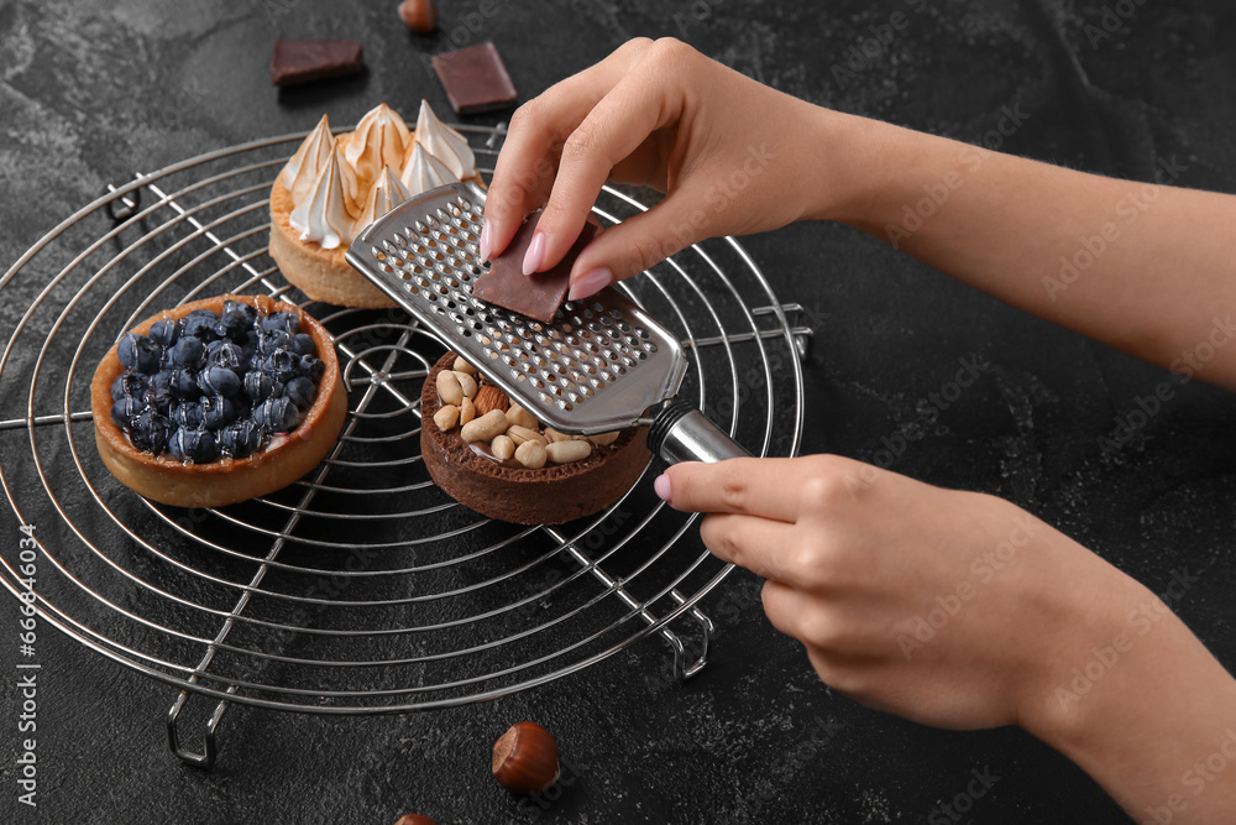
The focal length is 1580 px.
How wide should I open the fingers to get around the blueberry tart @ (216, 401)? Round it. 8 centimeters.
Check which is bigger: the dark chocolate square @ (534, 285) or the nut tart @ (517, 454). The nut tart.
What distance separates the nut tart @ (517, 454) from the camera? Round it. 53 centimeters.
